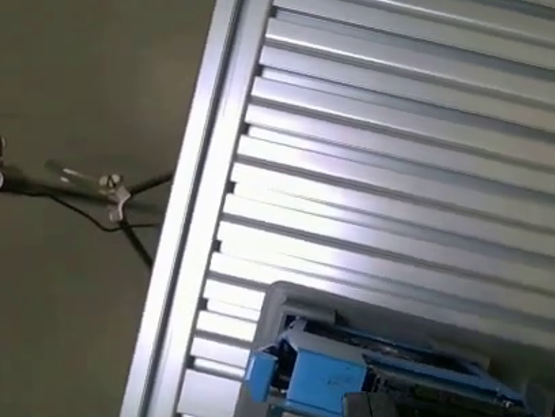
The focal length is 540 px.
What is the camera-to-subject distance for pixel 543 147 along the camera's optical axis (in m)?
0.344

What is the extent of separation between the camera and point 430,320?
0.340 meters

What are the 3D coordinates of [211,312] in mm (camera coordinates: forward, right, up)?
(362, -44, -70)

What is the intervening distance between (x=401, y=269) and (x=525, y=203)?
9.3 centimetres

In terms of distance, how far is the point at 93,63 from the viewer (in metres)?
1.292

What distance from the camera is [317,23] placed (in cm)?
37.1

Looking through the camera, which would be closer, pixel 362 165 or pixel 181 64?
pixel 362 165

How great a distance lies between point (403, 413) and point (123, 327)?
1118mm

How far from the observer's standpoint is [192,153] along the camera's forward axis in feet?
1.219

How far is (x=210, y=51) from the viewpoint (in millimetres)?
376

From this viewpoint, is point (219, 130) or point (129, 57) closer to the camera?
point (219, 130)

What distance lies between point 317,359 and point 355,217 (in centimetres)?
17.5

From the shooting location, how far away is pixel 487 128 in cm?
35.0

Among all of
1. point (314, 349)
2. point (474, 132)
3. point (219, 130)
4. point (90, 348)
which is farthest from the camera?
point (90, 348)

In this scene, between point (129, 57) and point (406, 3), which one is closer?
point (406, 3)

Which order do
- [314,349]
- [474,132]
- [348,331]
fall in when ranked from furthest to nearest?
1. [474,132]
2. [348,331]
3. [314,349]

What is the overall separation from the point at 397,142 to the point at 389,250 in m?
0.072

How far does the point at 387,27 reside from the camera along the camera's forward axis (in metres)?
0.364

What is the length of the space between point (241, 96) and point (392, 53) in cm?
10.5

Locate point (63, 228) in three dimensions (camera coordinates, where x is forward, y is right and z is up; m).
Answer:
(1.257, -0.483, -0.047)

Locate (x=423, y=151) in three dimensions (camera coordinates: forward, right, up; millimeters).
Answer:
(353, 97, 37)

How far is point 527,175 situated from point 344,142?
4.84 inches

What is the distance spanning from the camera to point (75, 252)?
49.16 inches
